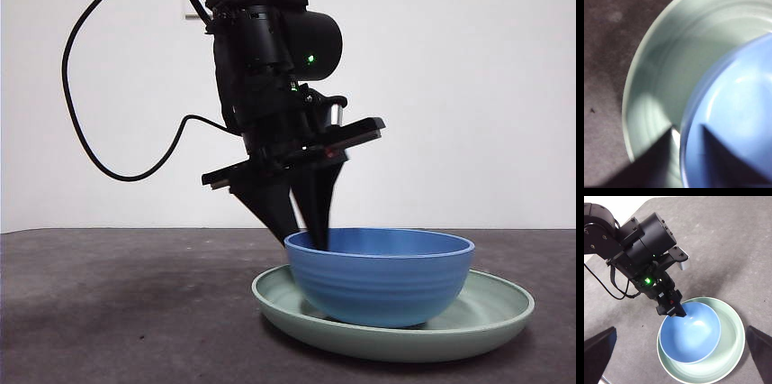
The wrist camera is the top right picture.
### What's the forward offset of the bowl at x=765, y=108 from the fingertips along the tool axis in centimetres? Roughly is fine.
5

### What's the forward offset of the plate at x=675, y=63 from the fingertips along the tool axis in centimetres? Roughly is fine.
4

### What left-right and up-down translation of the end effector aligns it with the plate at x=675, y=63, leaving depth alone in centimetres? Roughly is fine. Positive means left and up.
1, 3

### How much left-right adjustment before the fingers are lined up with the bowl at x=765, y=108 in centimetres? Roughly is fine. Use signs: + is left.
-6

